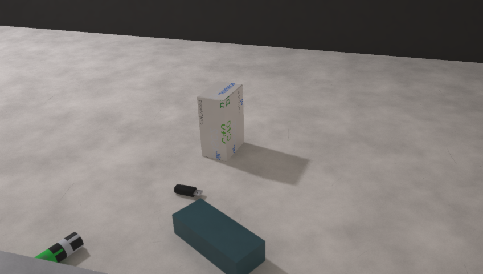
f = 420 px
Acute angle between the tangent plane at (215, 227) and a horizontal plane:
0 degrees
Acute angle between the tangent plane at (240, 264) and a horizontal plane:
89 degrees
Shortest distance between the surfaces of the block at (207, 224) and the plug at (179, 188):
2.5 cm
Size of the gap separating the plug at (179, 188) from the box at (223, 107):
6.1 cm
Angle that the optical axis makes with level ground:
29 degrees
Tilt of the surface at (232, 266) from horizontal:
90 degrees
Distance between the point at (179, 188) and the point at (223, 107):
9.4 cm
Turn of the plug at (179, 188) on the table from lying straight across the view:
19 degrees
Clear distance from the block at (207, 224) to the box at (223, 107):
9.3 cm
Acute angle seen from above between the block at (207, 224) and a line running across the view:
45 degrees
